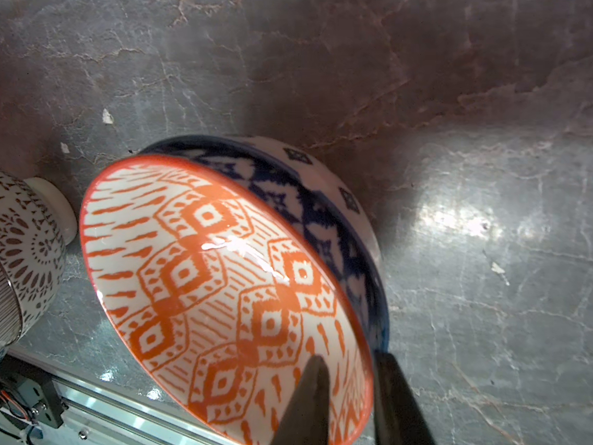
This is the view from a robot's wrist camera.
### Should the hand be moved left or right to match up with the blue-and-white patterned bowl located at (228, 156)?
left

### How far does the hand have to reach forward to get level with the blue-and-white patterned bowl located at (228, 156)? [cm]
2.4 cm

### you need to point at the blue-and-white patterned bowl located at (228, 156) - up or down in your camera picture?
up

